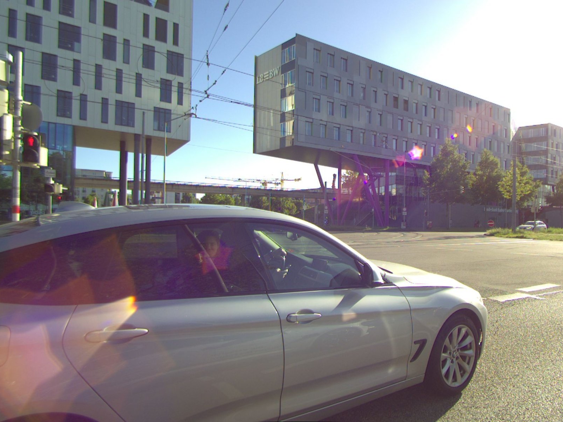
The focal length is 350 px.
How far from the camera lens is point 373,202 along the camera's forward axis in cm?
6025

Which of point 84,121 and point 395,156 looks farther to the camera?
point 395,156

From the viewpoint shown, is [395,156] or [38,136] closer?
[38,136]

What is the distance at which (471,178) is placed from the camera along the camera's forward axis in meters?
60.1

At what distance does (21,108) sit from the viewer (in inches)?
301

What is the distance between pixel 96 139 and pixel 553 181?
88.3m

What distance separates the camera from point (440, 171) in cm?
5309

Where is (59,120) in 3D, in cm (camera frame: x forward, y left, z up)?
(3785, 2323, 919)

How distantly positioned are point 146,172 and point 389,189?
44.9m

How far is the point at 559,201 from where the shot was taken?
240 feet

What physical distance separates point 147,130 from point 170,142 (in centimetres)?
491

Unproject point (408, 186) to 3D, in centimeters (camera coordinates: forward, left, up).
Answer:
(7192, -2693, 493)

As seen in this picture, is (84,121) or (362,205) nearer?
(84,121)

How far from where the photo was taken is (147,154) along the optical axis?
43.8 m

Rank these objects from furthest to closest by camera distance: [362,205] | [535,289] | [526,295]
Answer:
[362,205] → [535,289] → [526,295]

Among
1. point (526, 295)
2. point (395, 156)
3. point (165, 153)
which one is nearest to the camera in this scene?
point (526, 295)

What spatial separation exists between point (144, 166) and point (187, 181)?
996 inches

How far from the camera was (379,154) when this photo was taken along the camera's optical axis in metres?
60.8

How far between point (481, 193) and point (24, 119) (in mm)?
62721

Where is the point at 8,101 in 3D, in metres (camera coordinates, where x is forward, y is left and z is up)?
(7.19, 5.39, 2.08)

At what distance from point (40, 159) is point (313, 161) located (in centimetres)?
6287

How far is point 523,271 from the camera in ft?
29.6

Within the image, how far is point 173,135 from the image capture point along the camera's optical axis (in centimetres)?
4346
